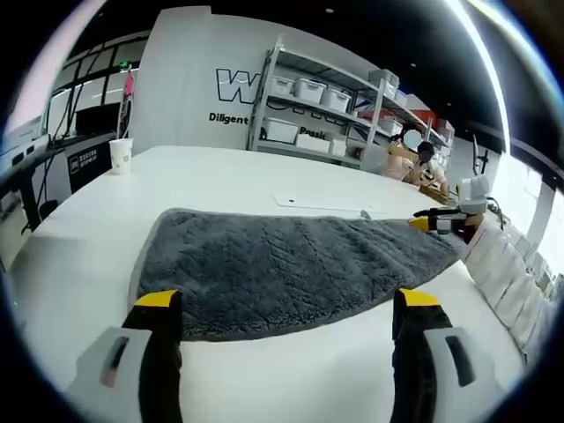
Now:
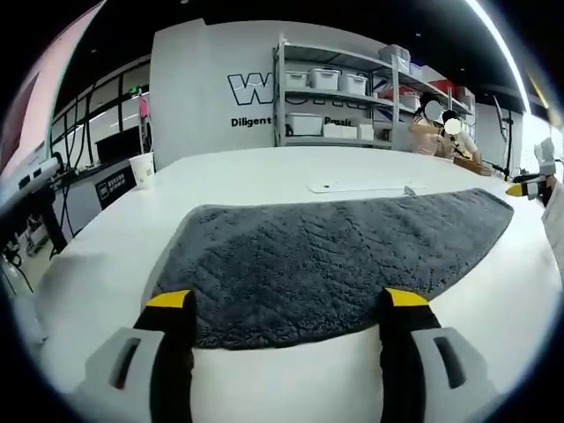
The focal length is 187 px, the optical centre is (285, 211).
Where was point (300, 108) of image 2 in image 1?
[279, 114]
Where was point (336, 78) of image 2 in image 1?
[320, 92]
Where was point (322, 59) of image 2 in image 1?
[311, 70]
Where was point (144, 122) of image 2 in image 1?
[126, 99]
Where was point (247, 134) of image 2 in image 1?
[222, 130]
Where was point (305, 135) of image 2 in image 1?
[278, 141]
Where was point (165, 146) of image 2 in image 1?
[141, 129]
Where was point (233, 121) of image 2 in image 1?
[212, 115]
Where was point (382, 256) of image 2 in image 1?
[332, 269]
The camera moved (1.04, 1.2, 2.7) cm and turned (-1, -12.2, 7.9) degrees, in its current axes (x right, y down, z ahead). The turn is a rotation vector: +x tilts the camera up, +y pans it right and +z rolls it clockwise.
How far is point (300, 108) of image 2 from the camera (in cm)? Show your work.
Match in image 1: (279, 114)
Lens distortion: too large to triangulate
Depth ≈ 228.8 cm
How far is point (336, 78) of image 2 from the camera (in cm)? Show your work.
Match in image 1: (320, 92)
Lens distortion: too large to triangulate
Depth ≈ 160.3 cm
